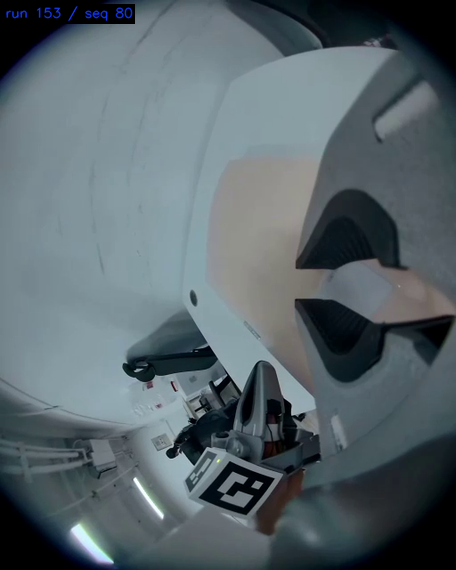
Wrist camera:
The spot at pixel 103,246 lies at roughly 338 millimetres from the camera.
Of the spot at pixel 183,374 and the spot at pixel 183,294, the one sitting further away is the spot at pixel 183,374.
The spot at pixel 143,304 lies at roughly 564 millimetres from the camera.
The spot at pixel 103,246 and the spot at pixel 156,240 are 181 millimetres apart.
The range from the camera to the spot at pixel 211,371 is 1155 millimetres.
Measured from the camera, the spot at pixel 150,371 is 695 millimetres away.
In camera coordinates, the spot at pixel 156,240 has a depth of 438 millimetres.
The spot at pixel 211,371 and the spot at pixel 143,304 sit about 983 millimetres from each other.
